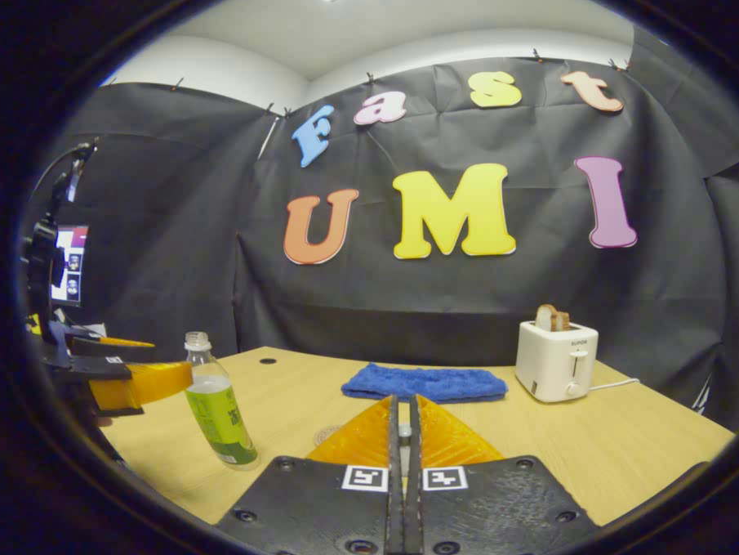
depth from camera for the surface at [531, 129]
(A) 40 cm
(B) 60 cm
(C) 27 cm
(B)
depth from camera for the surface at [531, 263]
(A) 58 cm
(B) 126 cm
(A)
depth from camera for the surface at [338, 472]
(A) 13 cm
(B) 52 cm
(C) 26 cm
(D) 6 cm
(D)
